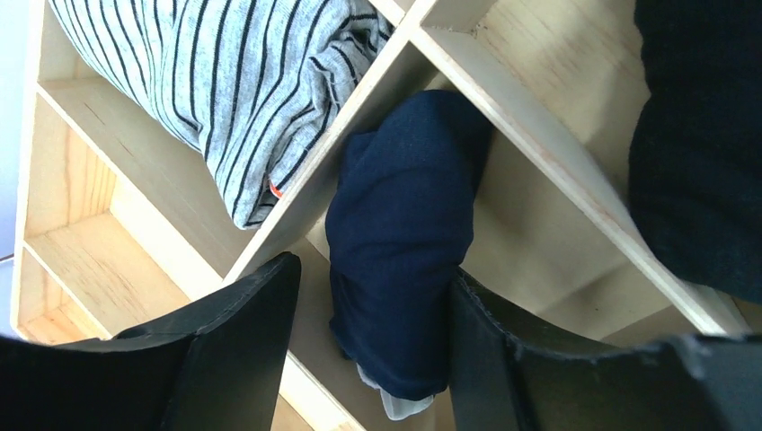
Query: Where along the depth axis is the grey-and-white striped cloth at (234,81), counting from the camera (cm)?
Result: roughly 10.9 centimeters
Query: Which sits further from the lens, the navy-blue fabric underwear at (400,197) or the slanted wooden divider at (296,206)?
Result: the slanted wooden divider
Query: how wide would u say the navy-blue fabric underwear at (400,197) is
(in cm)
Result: roughly 3.8 centimeters
